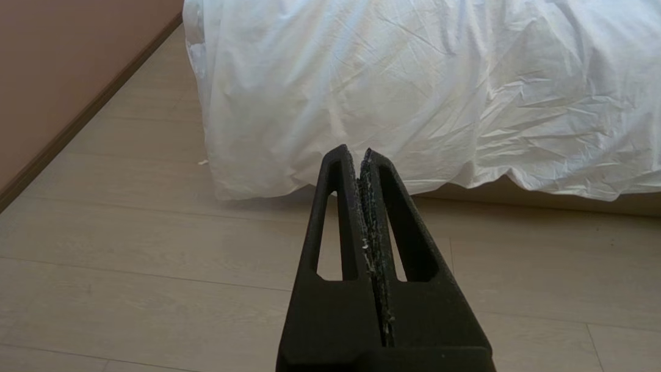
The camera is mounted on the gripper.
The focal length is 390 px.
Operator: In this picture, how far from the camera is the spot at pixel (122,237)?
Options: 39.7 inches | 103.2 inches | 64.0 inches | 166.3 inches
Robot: 39.7 inches
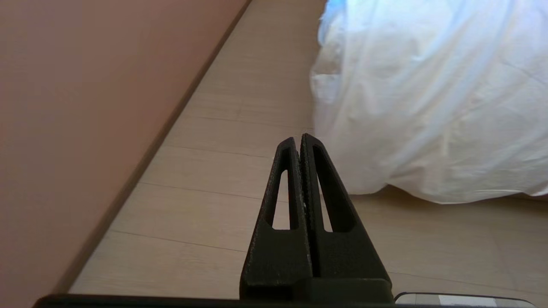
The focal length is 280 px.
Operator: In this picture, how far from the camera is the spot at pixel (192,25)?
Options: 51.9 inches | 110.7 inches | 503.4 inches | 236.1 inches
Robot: 51.9 inches
